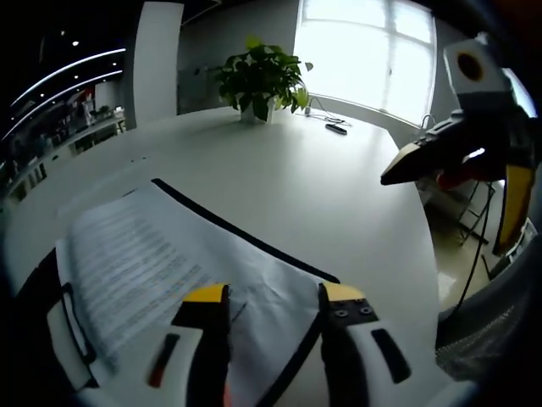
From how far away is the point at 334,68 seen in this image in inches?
63.01

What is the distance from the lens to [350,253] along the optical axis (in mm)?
176

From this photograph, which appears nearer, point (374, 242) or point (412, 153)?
point (412, 153)

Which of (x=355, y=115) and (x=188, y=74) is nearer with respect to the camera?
(x=355, y=115)

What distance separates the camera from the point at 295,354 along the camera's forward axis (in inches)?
3.69

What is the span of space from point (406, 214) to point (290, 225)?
0.208 metres

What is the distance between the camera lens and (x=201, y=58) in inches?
84.58

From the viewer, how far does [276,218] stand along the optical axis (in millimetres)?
214

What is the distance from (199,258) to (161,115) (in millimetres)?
2904

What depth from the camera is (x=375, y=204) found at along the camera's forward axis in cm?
25.7

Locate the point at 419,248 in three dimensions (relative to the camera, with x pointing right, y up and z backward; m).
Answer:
(0.204, -0.062, -0.182)

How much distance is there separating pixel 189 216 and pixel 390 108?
7.434 feet

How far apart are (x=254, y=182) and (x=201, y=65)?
3.233 metres

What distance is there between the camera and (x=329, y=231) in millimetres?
202

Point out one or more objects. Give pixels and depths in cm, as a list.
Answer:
- printed page (143, 253): 13.7 cm

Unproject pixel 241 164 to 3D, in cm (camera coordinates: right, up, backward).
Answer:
(-6.0, 7.3, -32.8)

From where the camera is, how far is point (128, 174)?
278 mm

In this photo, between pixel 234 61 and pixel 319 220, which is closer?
pixel 319 220
